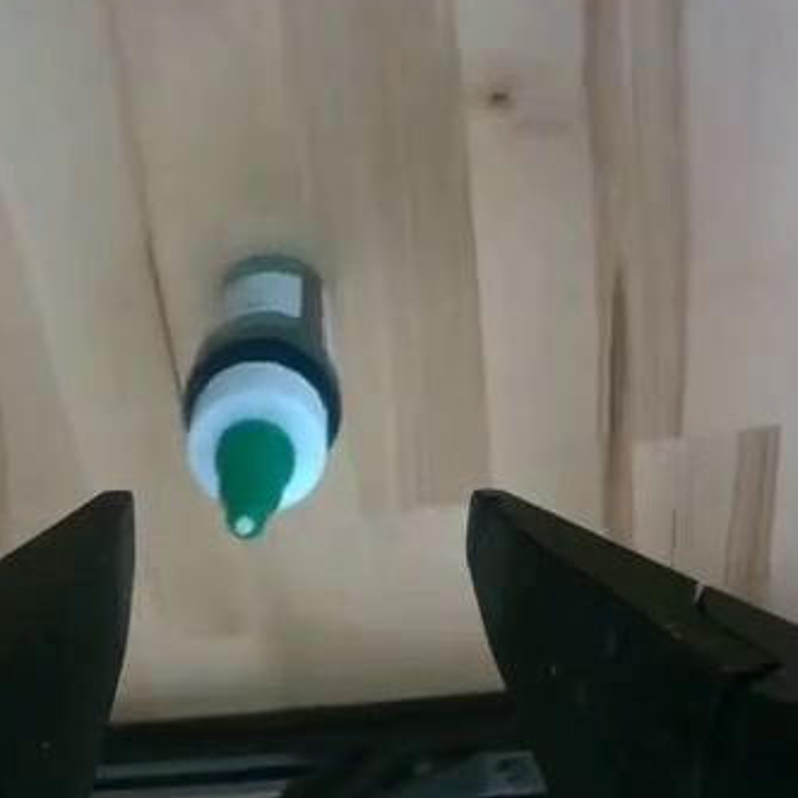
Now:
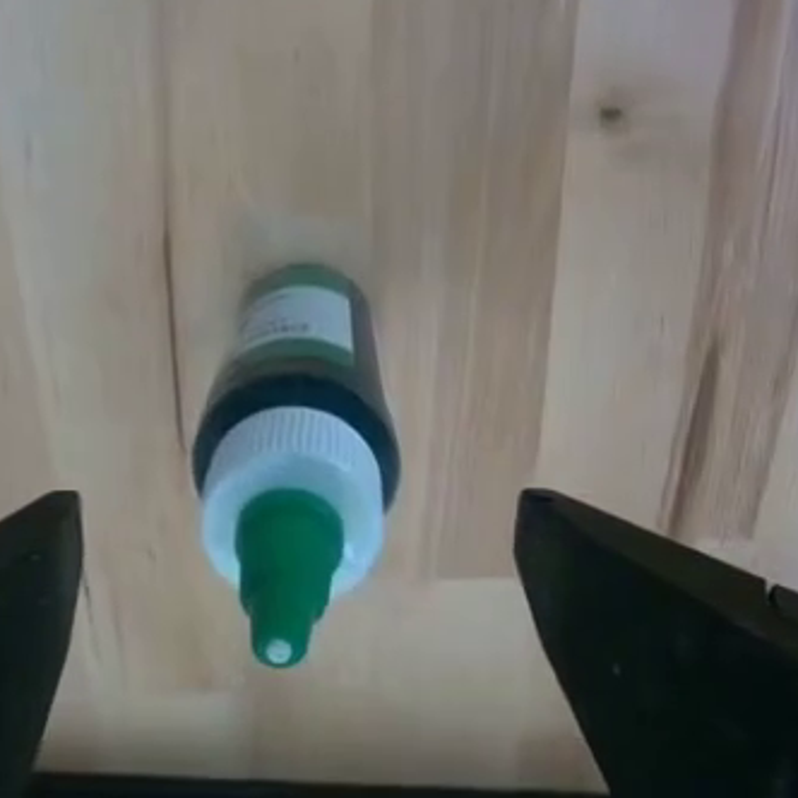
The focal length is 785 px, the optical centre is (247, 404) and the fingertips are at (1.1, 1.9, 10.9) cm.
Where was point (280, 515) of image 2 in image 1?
[244, 438]
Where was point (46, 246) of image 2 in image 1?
[52, 269]
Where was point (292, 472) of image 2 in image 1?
[252, 407]
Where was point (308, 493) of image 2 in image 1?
[266, 422]
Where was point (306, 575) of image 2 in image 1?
[266, 476]
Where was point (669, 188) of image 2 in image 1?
[555, 151]
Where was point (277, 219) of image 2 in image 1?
[238, 221]
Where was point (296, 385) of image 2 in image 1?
[252, 346]
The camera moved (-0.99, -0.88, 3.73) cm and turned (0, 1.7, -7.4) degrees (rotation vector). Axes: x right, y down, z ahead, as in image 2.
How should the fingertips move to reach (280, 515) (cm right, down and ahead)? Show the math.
Same point in image 1: (244, 438)
Lens distortion: small
Corrected for the turn = (244, 438) rotated by (0, -1.7, 7.4) degrees = (216, 436)
Parallax in y = 436 - 515 = -79 px
Pixels from centre = 436 - 404 = 32 px
Depth = (focal length * move down - pixels from centre * move ahead) / parallax = (785 * (-0.88) - 32 * 3.73) / (-79) = (-690.8 - 119.36) / (-79) = -810.16 / (-79) = 10.3 cm
Right of the camera = (x - centre x) * depth / focal length = (280 - 247) * 10.3 / 785 = 0.4 cm
Down from the camera = (y - centre y) * depth / focal length = (515 - 404) * 10.3 / 785 = 1.5 cm
Offset = (right, down, depth) - fingertips = (0.4, 1.5, 10.3) - (1.1, 1.9, 10.9) = (-0.7, -0.4, -0.6) cm
Between the fingers? yes
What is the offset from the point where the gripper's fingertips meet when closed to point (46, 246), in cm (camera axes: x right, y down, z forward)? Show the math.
Same point in image 1: (52, 269)
Lens distortion: small
Corrected for the turn = (52, 269) rotated by (0, -1.7, 7.4) degrees = (46, 242)
Parallax in y = 242 - 246 = -4 px, too small to triangulate
Estimated depth: about 19.6 cm
Right of the camera = (x - centre x) * depth / focal length = (46 - 247) * 19.6 / 785 = -5.0 cm
Down from the camera = (y - centre y) * depth / focal length = (246 - 404) * 19.6 / 785 = -3.9 cm
Offset = (right, down, depth) - fingertips = (-5.0, -3.9, 19.6) - (1.1, 1.9, 10.9) = (-6.1, -5.8, 8.7) cm
Between the fingers? no
